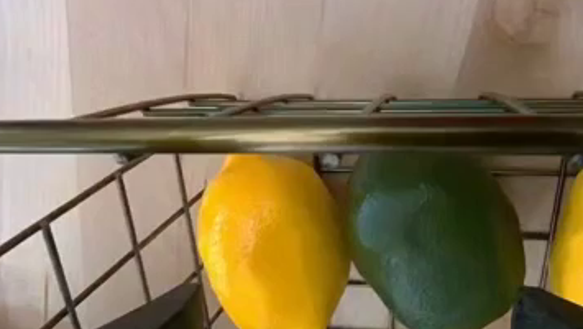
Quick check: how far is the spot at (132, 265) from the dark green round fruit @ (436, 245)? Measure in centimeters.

about 15.1 cm

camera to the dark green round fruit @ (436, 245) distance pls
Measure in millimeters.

about 151 mm

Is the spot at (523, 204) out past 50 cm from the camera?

nope

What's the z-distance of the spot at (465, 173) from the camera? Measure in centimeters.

about 15.5 cm

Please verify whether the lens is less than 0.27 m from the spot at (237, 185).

yep

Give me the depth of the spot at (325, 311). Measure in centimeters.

about 17.5 cm

